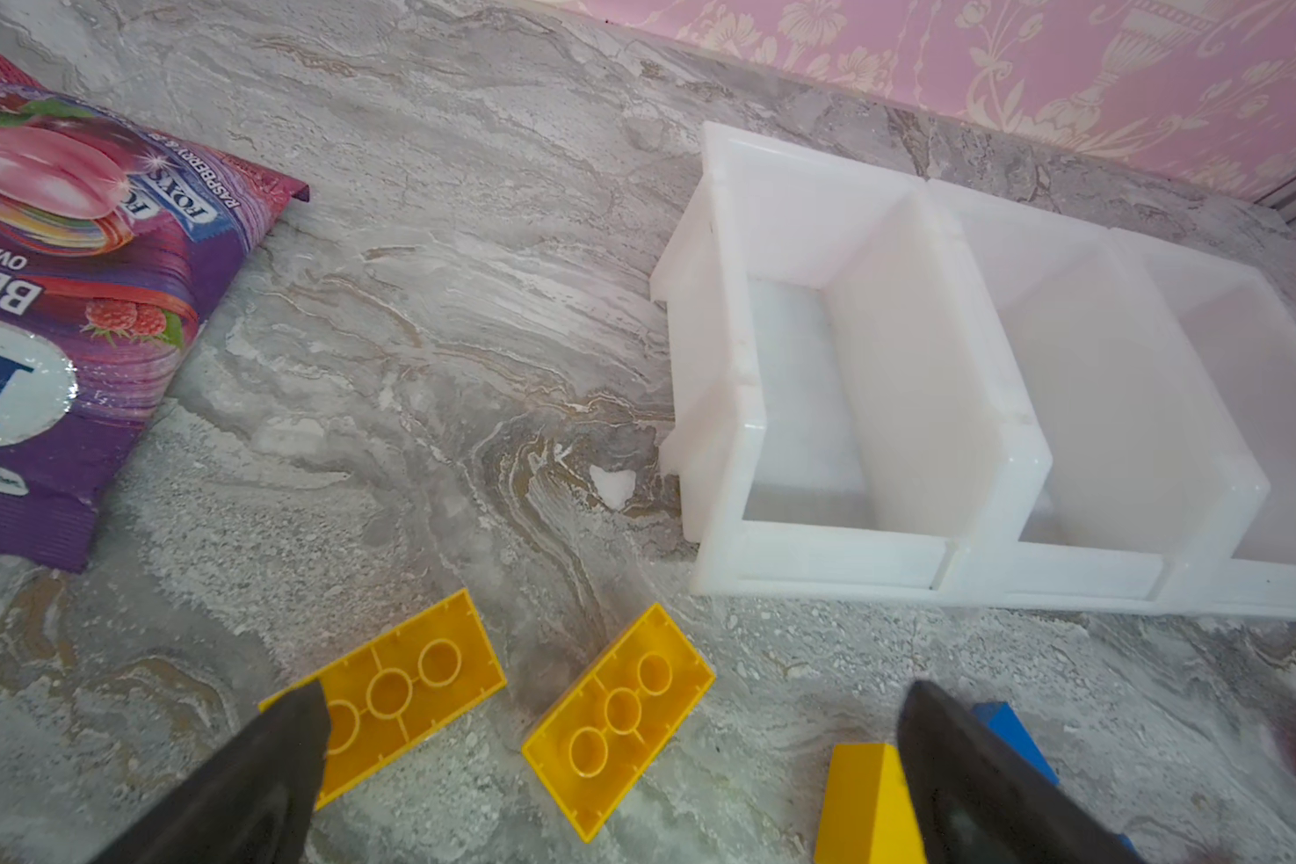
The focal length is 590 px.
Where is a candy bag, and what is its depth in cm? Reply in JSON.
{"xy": [7, 271], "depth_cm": 19.6}
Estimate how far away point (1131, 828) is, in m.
0.252
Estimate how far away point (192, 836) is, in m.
0.066
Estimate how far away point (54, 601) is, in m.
0.186
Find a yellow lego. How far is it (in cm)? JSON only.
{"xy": [598, 740], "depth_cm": 19.3}
